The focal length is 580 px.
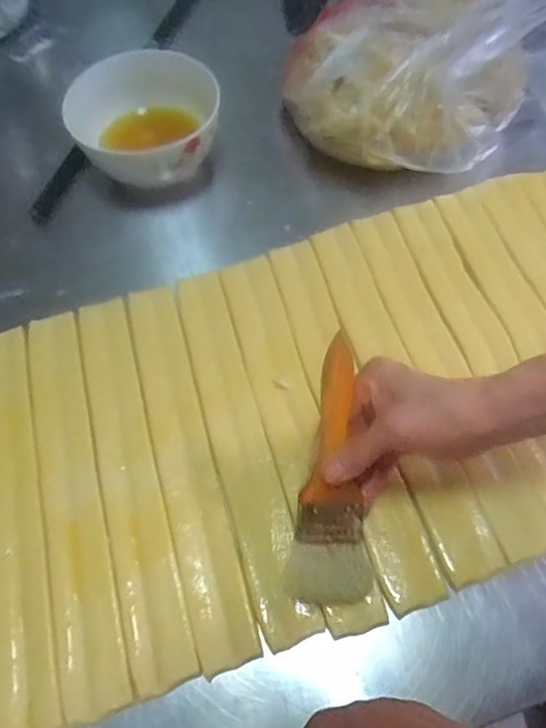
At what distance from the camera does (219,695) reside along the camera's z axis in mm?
379

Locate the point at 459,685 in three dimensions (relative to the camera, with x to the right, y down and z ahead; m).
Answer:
(0.122, 0.209, 0.377)

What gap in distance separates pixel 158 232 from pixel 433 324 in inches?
11.40

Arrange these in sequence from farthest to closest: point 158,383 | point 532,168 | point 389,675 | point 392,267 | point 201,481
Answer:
point 532,168 → point 392,267 → point 158,383 → point 201,481 → point 389,675

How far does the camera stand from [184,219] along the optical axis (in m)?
0.59

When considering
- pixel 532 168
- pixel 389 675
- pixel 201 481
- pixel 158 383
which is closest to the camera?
pixel 389 675

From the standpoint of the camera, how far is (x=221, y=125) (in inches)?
25.52

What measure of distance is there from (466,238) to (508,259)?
0.144 feet

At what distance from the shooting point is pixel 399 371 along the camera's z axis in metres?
0.39

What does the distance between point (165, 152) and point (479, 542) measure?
0.43 meters

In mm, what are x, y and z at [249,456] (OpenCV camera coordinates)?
(-19, 72, 454)

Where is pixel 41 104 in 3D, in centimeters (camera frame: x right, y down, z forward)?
(-29.7, -33.3, 74.5)

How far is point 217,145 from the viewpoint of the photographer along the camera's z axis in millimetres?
627

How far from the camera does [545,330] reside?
50.2 cm

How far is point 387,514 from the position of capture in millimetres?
426

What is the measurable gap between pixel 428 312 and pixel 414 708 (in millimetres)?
315

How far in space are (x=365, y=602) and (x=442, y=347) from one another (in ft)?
0.73

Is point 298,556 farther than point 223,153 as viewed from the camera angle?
No

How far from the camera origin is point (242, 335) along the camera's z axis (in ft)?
1.70

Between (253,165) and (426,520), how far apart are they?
0.41 metres

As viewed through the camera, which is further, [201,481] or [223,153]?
[223,153]

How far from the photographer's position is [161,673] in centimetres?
38.4

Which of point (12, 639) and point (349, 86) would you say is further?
point (349, 86)
